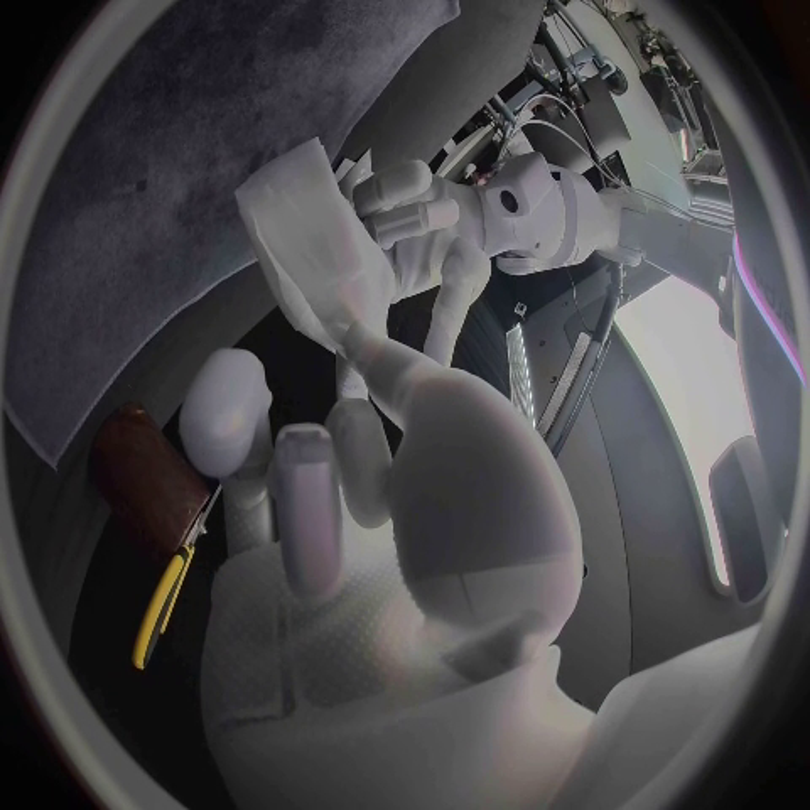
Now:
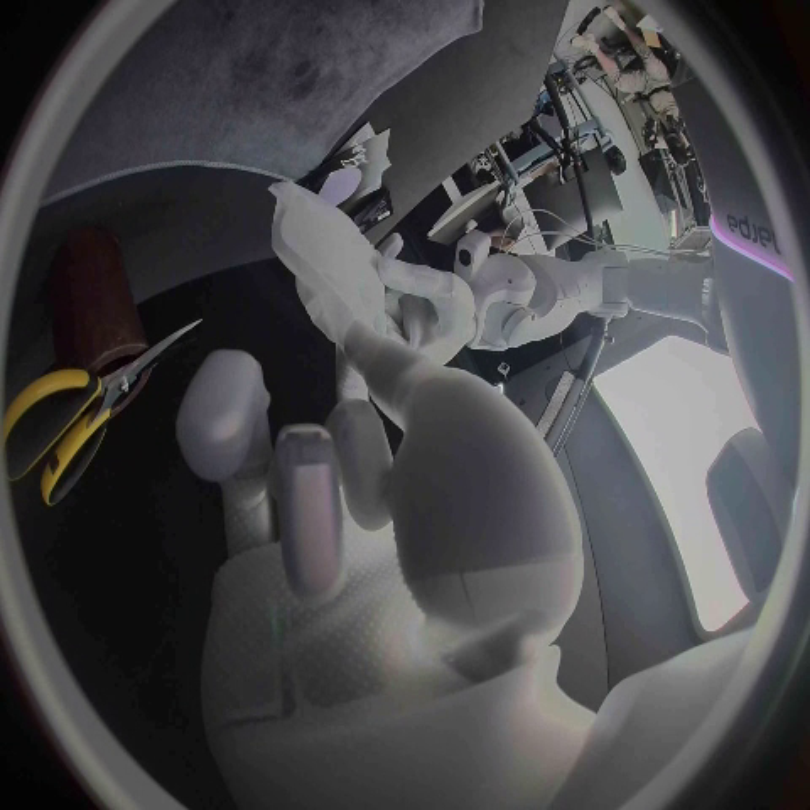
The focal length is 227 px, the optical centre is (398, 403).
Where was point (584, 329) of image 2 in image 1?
[602, 264]
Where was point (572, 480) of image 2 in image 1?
[597, 422]
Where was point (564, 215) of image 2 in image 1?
[569, 151]
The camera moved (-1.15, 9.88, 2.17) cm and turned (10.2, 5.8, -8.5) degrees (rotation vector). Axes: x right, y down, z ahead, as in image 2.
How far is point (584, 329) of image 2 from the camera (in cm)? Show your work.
Match in image 1: (602, 264)
Lens distortion: too large to triangulate
Depth ≈ 199.6 cm
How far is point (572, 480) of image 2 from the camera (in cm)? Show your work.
Match in image 1: (597, 422)
Lens distortion: too large to triangulate
Depth ≈ 131.0 cm
